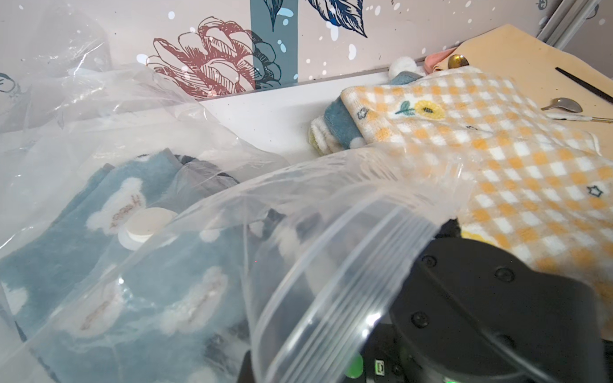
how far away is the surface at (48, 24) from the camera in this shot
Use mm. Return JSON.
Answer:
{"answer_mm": 380}
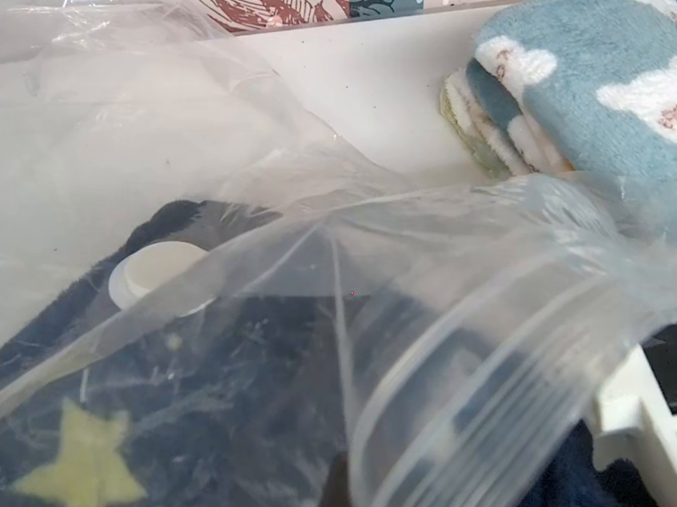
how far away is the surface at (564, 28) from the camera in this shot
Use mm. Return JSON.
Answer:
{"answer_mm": 320}
